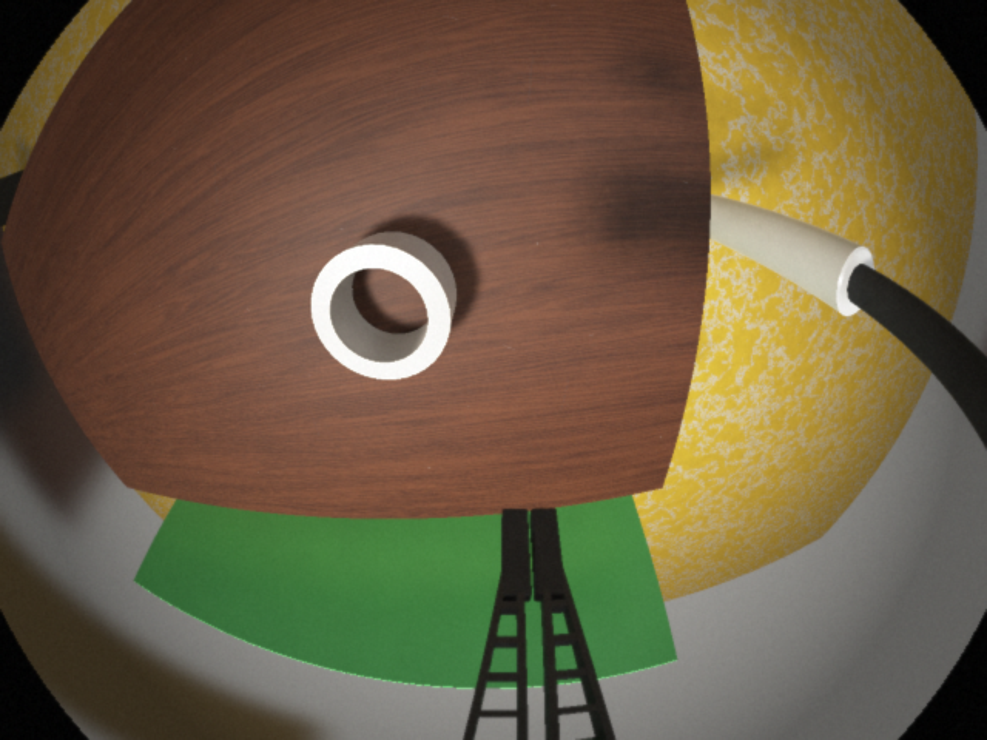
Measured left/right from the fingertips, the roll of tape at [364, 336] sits 12.3 cm to the left.
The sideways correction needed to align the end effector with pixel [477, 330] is 3.0 cm to the left.
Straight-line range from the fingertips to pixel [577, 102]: 25.9 cm.
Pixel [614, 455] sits 30.8 cm from the gripper's fingertips.
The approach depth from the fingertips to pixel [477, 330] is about 19.7 cm.
